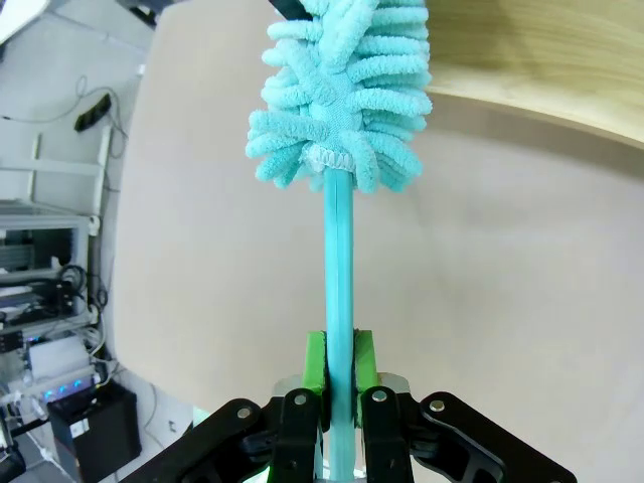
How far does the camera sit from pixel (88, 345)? 1.76m
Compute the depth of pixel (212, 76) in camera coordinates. 0.43m
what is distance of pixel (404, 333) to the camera 0.38m
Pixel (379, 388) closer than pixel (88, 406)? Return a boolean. true
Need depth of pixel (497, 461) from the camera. 0.08m
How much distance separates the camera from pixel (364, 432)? 0.09m
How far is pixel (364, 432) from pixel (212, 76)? 0.47m
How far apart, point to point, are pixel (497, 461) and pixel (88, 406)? 2.03m
